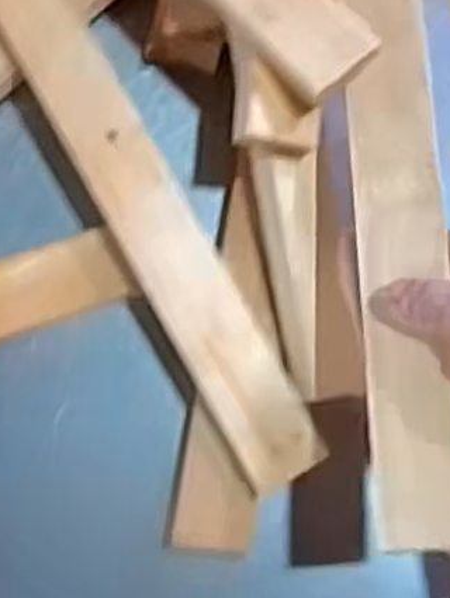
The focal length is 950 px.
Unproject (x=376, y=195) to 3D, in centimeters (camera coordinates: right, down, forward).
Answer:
(8.8, -6.1, 56.0)

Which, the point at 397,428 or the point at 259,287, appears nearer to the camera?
the point at 397,428

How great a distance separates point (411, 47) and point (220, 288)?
189mm

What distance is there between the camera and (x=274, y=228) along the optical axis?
0.604m

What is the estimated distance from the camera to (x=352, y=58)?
22.24 inches

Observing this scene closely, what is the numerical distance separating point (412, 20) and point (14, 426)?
0.362m

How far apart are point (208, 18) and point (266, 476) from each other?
29.7cm

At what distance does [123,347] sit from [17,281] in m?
0.081

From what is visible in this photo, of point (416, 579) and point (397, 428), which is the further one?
point (416, 579)

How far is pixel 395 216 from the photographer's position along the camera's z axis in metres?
0.553

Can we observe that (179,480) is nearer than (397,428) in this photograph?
No

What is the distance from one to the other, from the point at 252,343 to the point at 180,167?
0.142 m

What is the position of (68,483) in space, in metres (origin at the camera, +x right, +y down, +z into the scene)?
(-0.103, 0.121, 0.615)

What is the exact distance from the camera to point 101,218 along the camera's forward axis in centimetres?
60.1

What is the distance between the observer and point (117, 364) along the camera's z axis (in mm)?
619

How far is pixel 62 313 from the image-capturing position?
61.7 centimetres

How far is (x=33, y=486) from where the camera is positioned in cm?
61.3

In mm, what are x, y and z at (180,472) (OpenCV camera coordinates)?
(-29, 111, 606)

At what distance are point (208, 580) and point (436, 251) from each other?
24.9 cm

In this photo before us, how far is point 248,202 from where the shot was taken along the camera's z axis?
0.626 meters

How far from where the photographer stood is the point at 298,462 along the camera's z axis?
593 millimetres
